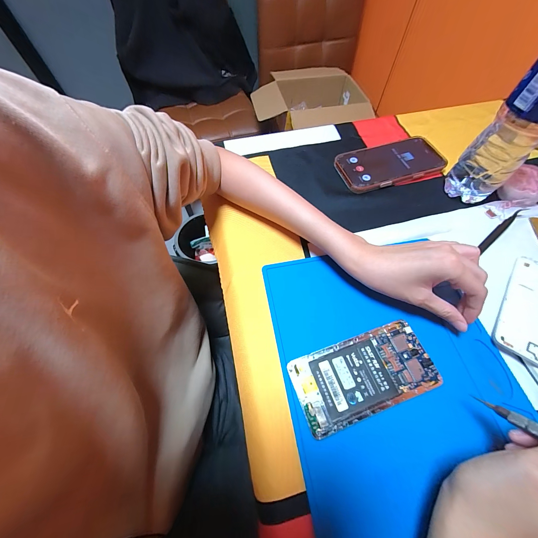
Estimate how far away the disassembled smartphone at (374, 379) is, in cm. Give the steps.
Edges: (300, 403), (424, 348)
Physical span across the line of sight ≈ 13.8 cm
Apparent span = √((424 − 300)² + (403 − 348)²) = 136 px
Focal length ≈ 240 px
Distance from the camera = focal length × physical span / apparent span = 240 × 13.8 / 136 = 24.4 cm
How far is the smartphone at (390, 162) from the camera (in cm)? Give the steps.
Edges: (340, 176), (438, 152)
Physical span across the line of sight ≈ 16.4 cm
Apparent span = √((438 − 340)² + (176 − 152)²) = 101 px
Distance from the camera = focal length × physical span / apparent span = 240 × 16.4 / 101 = 39.0 cm
